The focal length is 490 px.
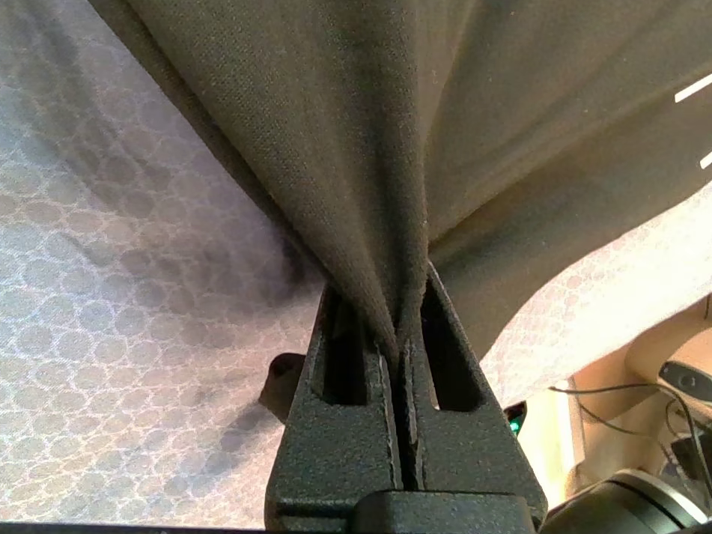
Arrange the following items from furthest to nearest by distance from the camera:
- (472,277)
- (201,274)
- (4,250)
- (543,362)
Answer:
(543,362), (472,277), (201,274), (4,250)

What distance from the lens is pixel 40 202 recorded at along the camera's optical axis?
0.321 feet

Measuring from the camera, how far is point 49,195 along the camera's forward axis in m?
0.098

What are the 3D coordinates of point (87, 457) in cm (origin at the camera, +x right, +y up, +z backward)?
(-6.9, -4.9, -12.0)

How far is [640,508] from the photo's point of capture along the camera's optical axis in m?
0.409

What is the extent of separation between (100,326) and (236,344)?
35mm

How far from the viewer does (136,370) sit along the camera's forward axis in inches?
4.65

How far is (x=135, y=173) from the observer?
0.348 feet

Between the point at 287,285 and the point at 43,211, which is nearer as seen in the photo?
the point at 43,211

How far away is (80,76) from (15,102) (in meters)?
0.013

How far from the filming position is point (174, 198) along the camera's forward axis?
0.112 m

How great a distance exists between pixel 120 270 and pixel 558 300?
17.3 centimetres

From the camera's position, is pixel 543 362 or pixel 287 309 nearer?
pixel 287 309

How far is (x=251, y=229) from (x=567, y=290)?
0.145m

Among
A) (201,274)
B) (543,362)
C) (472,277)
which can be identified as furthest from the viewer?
(543,362)

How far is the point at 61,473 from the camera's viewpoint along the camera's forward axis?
0.119 m

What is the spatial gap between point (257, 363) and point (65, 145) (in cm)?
7.4

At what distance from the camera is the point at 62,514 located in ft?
0.410

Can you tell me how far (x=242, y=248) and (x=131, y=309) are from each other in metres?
0.030

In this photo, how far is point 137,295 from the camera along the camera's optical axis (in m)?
0.112

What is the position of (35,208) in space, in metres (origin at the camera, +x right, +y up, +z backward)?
(-0.066, 0.012, -0.098)

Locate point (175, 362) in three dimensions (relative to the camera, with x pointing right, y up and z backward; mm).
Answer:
(-47, -24, -123)

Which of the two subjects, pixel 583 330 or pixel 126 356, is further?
pixel 583 330
